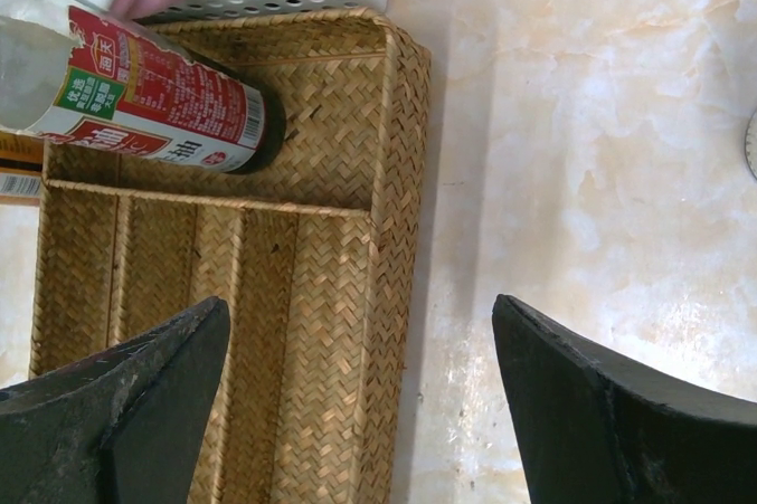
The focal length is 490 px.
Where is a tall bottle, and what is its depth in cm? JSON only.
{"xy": [39, 68], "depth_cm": 17.7}
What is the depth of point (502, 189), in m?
0.273
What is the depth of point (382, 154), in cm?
23.5
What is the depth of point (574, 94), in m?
0.259
